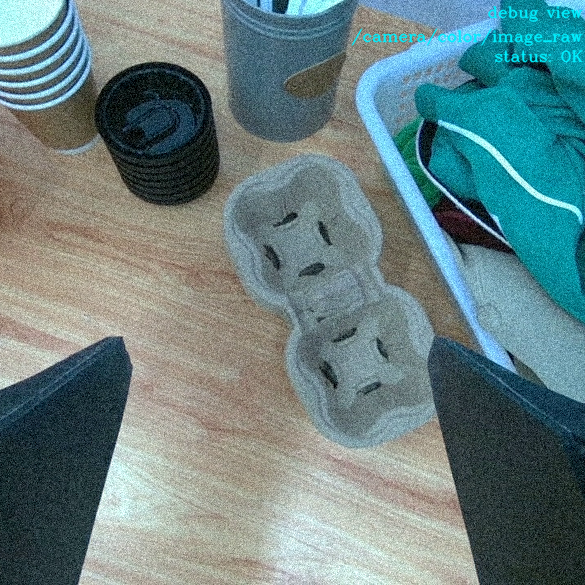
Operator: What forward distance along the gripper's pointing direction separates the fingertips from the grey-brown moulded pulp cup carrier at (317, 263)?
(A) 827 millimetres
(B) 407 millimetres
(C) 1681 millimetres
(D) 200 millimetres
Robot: D
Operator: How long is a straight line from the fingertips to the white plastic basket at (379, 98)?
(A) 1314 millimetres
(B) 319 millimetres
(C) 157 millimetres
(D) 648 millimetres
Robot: B
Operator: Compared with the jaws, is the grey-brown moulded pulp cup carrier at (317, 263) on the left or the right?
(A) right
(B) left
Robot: A
